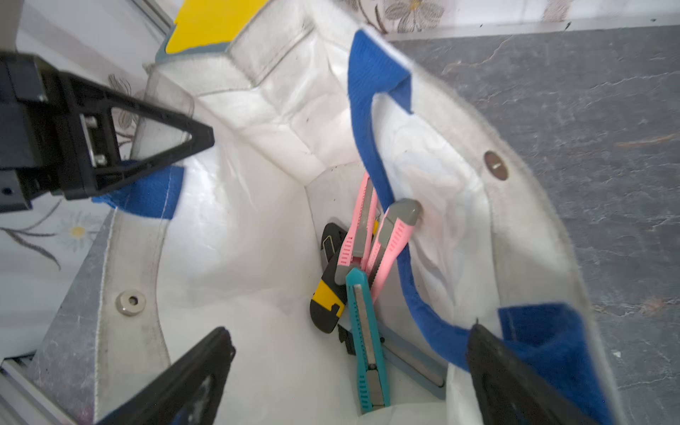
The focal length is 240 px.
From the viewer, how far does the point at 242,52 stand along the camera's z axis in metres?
0.15

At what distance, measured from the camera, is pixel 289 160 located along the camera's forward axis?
0.28 metres

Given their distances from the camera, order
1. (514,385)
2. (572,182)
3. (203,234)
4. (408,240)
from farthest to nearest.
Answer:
(572,182) > (408,240) > (203,234) > (514,385)

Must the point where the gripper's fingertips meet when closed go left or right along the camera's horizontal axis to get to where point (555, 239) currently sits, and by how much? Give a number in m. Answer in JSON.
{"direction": "right", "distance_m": 0.085}

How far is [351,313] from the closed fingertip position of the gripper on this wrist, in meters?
0.18

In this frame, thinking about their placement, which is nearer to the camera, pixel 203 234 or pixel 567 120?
pixel 203 234

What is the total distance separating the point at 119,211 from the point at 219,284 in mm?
83

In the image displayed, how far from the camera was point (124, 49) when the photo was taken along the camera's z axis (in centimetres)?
55.4

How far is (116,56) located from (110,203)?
0.62m

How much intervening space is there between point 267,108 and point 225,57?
0.05 metres

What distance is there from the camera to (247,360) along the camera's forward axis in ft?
0.60

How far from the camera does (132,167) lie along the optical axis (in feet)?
0.52

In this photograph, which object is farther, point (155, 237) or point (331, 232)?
point (331, 232)

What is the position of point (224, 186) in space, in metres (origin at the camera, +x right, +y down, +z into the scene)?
(-0.102, -0.016, 0.203)

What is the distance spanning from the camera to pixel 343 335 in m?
0.28

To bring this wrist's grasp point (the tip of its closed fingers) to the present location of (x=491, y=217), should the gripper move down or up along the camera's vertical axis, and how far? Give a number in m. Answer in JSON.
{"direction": "up", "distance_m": 0.046}

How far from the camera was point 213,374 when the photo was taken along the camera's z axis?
0.09 m

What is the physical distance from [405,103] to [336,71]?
7.3cm

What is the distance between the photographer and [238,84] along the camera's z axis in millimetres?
169

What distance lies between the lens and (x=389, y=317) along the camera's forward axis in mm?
291

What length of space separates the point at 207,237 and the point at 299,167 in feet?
0.45

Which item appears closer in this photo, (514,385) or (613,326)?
(514,385)

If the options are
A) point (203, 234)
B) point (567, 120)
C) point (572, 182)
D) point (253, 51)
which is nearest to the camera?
point (253, 51)

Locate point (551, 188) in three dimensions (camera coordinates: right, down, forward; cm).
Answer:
(25.2, -2.0, 29.1)

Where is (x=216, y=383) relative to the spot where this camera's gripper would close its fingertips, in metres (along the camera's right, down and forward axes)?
(-0.048, 0.011, -0.006)

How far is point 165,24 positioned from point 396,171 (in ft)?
2.47

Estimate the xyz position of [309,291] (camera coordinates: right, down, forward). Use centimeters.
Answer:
(-4.2, 9.5, 28.9)
